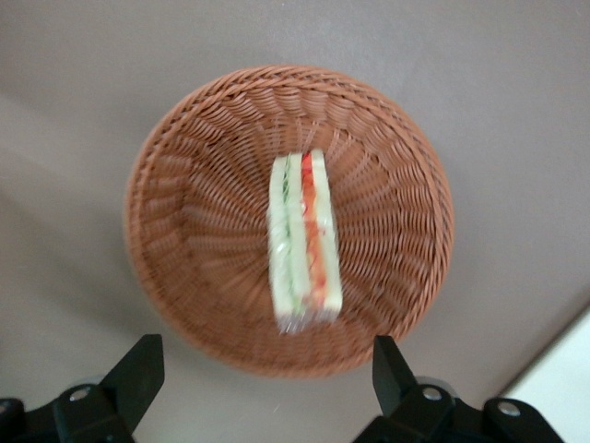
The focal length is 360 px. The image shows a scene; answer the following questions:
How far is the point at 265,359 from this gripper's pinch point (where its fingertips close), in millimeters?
223

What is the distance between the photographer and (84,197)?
383mm

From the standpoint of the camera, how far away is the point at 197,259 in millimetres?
376

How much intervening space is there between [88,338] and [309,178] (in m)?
0.35

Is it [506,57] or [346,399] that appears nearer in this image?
[506,57]

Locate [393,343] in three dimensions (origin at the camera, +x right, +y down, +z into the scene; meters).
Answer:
(0.037, 0.045, 0.137)

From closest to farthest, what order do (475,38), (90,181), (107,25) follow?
(475,38) → (107,25) → (90,181)

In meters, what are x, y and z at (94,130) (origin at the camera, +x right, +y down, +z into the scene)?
(-0.205, -0.097, 0.359)

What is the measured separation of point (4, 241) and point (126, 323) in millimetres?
166

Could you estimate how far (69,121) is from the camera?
0.36m

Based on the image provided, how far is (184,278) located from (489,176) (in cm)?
31.8

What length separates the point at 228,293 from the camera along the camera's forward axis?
0.39 m

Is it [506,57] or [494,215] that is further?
[494,215]

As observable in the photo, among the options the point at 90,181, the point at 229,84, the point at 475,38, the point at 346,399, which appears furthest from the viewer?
the point at 346,399

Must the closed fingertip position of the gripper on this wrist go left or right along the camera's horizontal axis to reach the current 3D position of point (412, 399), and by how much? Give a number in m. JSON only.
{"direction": "right", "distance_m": 0.045}

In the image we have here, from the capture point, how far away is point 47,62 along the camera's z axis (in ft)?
1.12

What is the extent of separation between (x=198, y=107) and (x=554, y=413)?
1.670 feet

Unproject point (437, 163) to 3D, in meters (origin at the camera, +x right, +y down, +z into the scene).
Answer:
(0.113, -0.050, 0.288)

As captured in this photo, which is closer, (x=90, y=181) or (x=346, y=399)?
(x=90, y=181)

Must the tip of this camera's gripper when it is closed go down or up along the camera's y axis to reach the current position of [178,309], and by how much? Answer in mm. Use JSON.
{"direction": "down", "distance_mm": 31}

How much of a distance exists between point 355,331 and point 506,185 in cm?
20.6

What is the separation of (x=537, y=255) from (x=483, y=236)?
0.06m

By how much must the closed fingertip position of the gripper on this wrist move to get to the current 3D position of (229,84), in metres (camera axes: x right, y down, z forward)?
(-0.042, -0.165, 0.118)

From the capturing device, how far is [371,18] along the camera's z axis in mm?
308

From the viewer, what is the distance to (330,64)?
0.32 metres

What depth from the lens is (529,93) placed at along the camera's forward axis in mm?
315

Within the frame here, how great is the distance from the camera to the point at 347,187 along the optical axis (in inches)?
13.49
